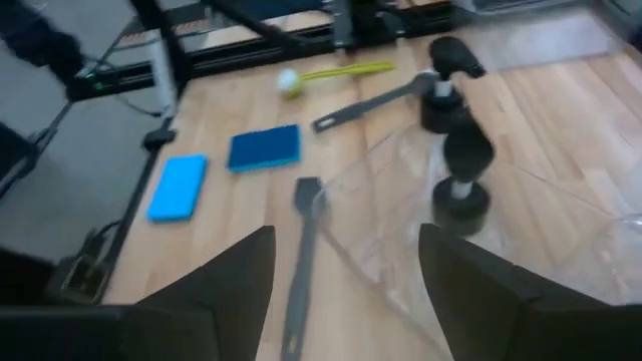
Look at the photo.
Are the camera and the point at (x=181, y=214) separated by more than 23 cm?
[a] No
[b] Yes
b
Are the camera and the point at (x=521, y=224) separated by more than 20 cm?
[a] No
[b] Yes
b
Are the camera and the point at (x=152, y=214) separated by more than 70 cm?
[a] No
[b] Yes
a
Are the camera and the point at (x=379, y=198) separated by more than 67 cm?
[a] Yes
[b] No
b
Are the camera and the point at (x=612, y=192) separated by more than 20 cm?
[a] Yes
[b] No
a
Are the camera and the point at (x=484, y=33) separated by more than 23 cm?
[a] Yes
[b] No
a
